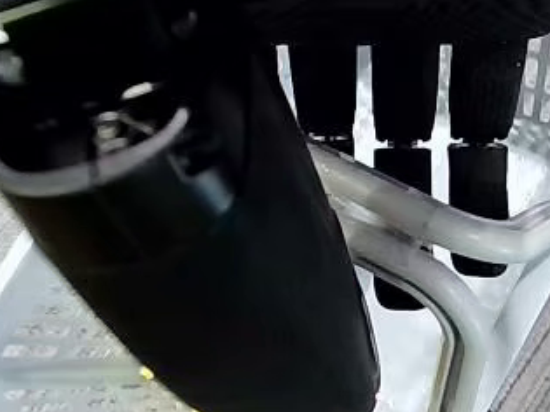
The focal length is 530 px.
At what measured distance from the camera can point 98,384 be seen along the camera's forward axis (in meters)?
0.349

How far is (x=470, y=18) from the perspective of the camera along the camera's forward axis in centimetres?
6.5

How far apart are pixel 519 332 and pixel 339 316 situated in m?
0.141

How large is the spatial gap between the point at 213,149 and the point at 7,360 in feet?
1.068

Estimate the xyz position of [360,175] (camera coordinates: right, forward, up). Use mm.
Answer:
(20, 118, 7)

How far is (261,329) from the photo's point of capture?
7.2cm

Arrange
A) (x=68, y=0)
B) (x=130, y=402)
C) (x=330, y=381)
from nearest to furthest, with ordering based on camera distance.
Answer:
(x=68, y=0)
(x=330, y=381)
(x=130, y=402)

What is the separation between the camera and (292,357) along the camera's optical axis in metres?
0.077

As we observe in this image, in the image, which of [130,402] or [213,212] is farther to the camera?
[130,402]

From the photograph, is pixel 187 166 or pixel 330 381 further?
pixel 330 381

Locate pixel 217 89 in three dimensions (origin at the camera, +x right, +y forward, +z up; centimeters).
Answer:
(-0.6, 5.9, 1.3)

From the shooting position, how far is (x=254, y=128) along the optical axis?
61mm

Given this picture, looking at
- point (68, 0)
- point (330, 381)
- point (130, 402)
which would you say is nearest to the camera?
point (68, 0)

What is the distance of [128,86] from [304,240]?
0.028m

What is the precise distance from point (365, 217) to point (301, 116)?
0.030 metres

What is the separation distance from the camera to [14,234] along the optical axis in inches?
29.52

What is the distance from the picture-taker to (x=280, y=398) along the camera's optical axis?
81 millimetres

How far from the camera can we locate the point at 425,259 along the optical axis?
12.7cm

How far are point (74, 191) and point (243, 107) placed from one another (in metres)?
0.019

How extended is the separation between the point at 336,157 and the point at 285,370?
2.35 inches

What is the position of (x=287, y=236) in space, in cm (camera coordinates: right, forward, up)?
(0.2, 6.8, -0.4)

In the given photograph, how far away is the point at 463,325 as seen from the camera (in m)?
0.139

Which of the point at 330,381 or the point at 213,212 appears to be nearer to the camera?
the point at 213,212
